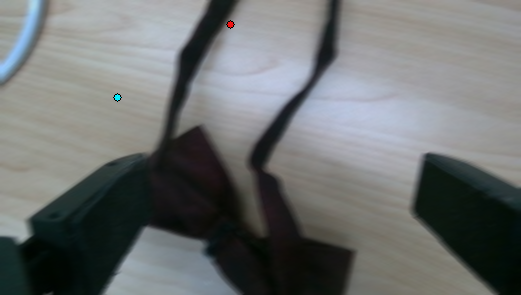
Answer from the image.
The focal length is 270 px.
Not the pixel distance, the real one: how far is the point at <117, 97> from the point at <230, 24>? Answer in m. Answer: 0.073 meters
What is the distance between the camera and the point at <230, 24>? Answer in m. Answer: 0.139 meters
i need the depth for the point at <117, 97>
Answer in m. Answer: 0.145 meters
